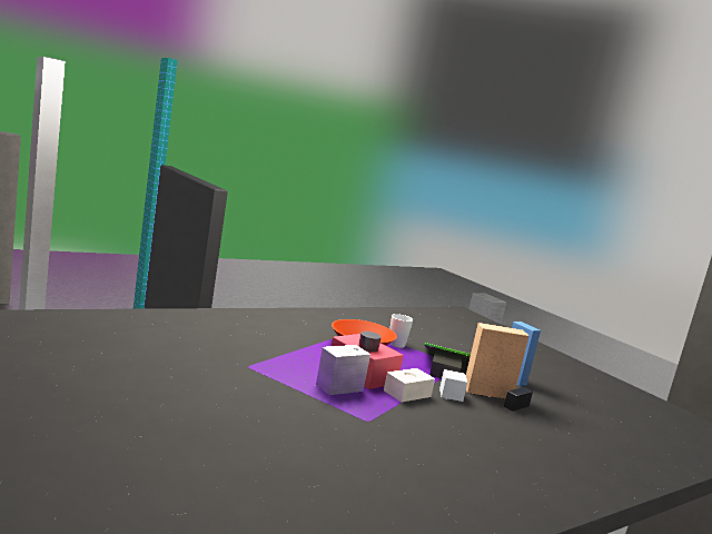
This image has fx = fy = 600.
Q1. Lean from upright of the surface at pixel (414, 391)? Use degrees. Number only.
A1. 0

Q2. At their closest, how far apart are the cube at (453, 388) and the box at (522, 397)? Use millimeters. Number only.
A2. 75

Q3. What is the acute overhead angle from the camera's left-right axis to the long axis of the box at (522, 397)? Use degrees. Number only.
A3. 42

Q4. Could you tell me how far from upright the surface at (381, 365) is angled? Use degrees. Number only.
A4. 1

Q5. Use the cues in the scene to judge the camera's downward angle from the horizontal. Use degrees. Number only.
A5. 12

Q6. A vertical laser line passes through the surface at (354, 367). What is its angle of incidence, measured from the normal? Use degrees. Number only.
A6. 90

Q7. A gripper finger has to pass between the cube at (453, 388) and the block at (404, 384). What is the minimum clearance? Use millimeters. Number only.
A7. 19

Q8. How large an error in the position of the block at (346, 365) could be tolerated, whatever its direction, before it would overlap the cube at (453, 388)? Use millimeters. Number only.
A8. 144

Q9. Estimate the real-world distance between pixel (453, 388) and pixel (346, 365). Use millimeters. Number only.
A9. 205

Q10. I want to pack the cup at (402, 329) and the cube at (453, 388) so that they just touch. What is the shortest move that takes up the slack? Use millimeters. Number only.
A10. 199

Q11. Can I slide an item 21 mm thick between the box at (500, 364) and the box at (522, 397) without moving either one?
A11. nope

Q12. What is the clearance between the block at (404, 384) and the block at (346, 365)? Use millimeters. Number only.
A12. 40

